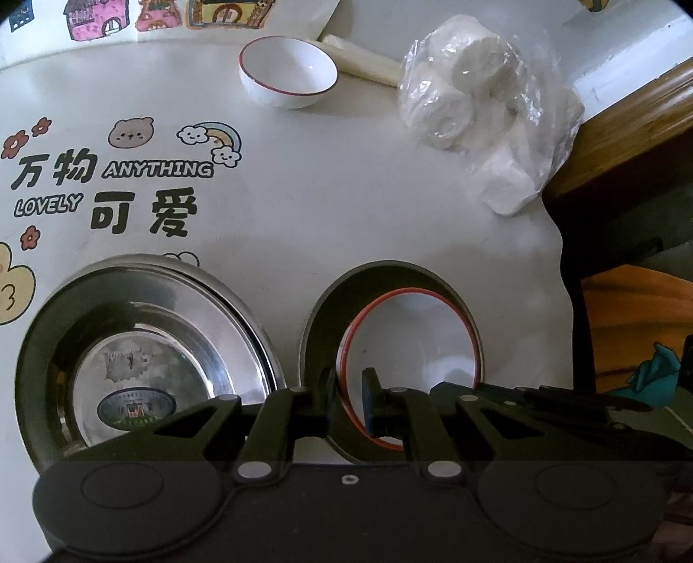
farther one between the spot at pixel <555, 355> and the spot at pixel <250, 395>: The spot at pixel <555, 355>.
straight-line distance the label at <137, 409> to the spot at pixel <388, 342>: 16 centimetres.
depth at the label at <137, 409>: 16 centimetres.
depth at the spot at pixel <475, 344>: 18 centimetres.
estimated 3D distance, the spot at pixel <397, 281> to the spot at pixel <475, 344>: 6 centimetres.
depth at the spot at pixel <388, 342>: 19 centimetres.
